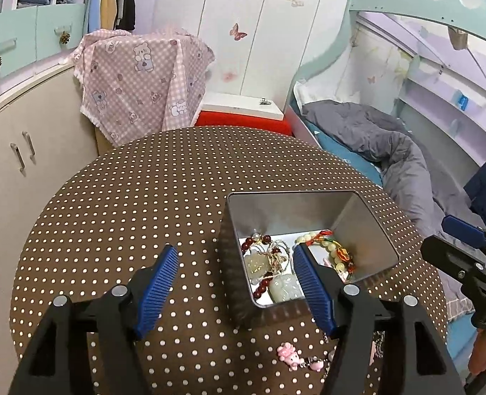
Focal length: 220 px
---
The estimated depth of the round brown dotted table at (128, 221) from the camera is 0.205 m.
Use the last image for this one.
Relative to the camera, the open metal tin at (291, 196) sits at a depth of 0.190 m.
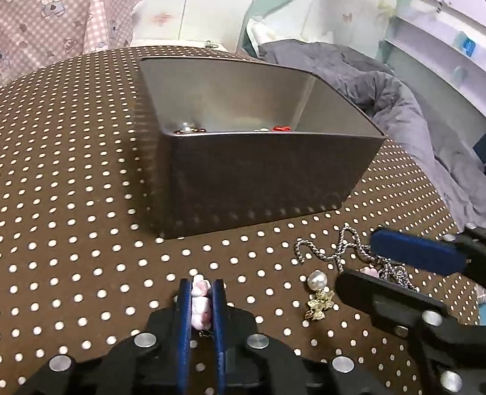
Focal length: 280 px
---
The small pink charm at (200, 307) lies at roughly 0.109 m from the camera.
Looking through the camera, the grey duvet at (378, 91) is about 1.000 m away.
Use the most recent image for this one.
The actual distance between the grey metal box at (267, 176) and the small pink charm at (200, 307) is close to 0.070 m.
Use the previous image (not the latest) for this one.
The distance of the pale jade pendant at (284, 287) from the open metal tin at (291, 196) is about 0.083 m.
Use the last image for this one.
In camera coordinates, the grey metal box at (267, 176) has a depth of 0.137 m.
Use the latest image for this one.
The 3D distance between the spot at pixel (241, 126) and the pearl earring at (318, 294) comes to 0.146 m.
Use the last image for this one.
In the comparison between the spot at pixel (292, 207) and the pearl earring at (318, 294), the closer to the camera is the pearl earring at (318, 294).
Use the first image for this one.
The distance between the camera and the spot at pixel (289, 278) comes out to 0.193 m.
